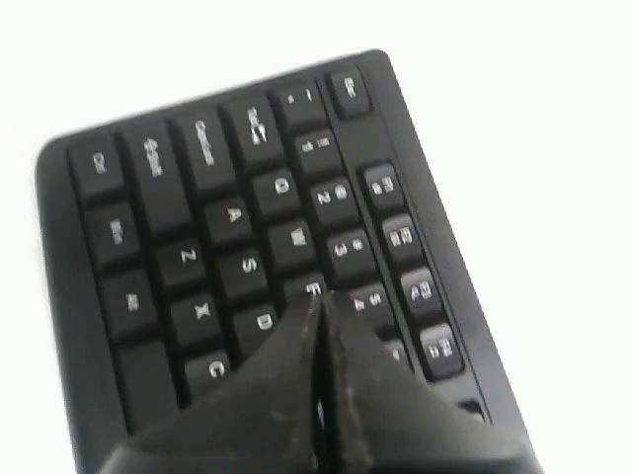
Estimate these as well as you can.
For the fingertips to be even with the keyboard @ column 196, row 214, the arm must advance 5.9 cm.
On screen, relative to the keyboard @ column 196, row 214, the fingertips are lower.
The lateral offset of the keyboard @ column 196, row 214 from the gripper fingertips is 4.2 cm to the left.
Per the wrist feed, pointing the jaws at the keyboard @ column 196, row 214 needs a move up.
